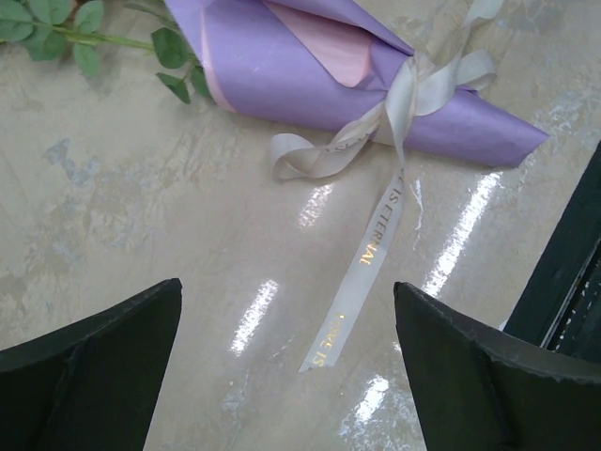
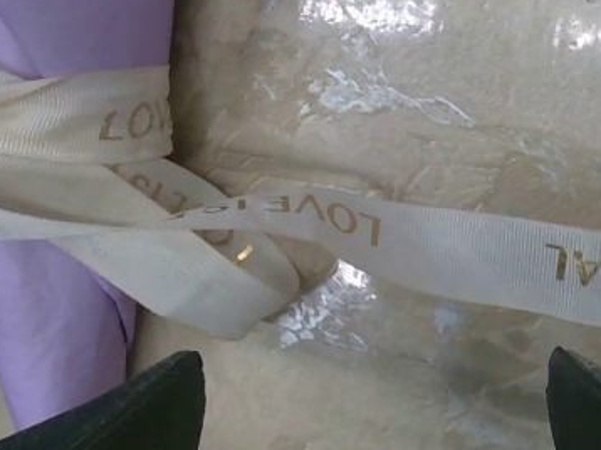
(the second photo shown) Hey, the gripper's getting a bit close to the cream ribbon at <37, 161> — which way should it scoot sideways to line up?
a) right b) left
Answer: b)
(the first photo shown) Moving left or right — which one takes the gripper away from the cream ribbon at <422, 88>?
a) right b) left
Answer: b)
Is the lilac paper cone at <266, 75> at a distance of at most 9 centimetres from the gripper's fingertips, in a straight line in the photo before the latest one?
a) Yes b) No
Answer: b)
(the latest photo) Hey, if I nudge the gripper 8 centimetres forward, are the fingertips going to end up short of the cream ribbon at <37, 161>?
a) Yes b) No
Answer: b)
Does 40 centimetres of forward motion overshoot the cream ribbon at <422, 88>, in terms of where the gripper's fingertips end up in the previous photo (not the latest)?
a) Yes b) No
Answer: a)
